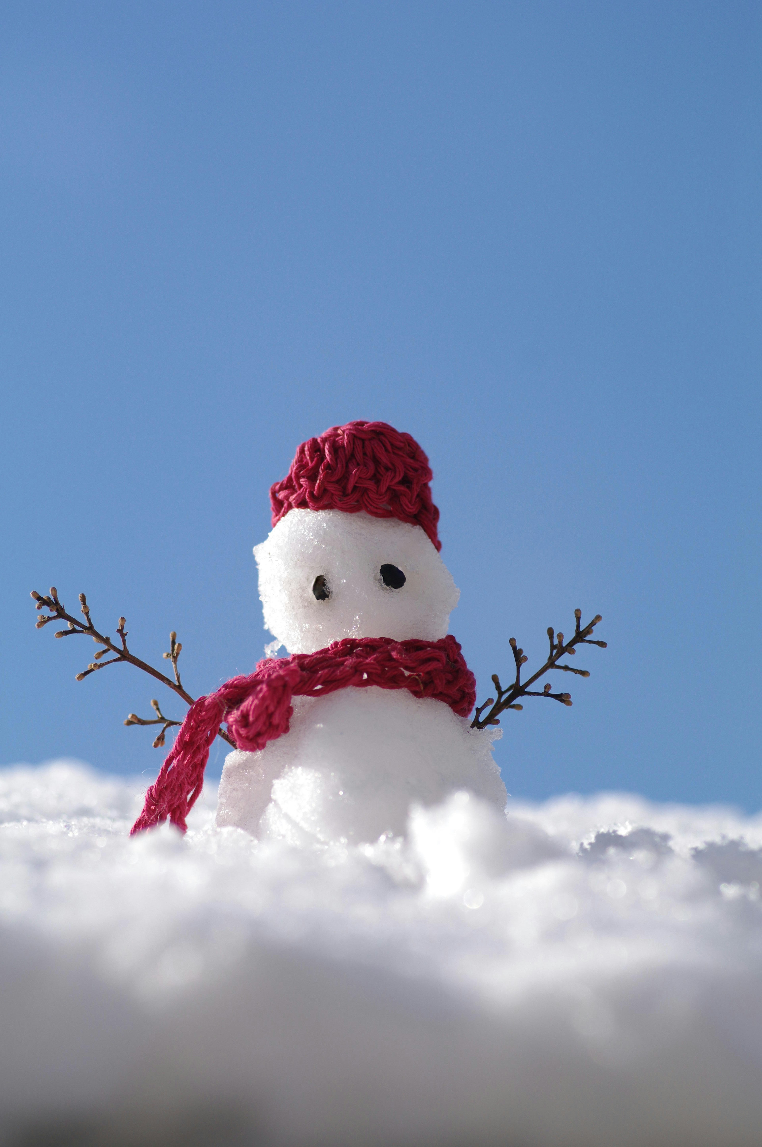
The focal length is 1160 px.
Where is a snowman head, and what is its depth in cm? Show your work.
Pixel: (355, 544)
Edges: (345, 636), (366, 422)
Size in the image = √((366 − 345)² + (636 − 422)²) = 215 px
Physical size ≈ 4.9 cm
Depth = focal length × physical size ÷ size in the image = 1160 × 4.9 ÷ 215 = 26.4 cm
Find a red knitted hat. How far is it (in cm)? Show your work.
Pixel: (362, 477)
Edges: (277, 482), (430, 479)
Size in the image = √((430 − 277)² + (482 − 479)²) = 153 px
Physical size ≈ 3.5 cm
Depth = focal length × physical size ÷ size in the image = 1160 × 3.5 ÷ 153 = 26.5 cm
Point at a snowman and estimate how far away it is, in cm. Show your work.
Pixel: (342, 660)
Edges: (308, 842), (387, 426)
Size in the image = √((387 − 308)² + (842 − 426)²) = 423 px
Physical size ≈ 9.2 cm
Depth = focal length × physical size ÷ size in the image = 1160 × 9.2 ÷ 423 = 25.2 cm
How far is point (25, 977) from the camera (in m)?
0.142
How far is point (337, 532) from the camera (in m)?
0.260
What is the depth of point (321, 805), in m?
0.229
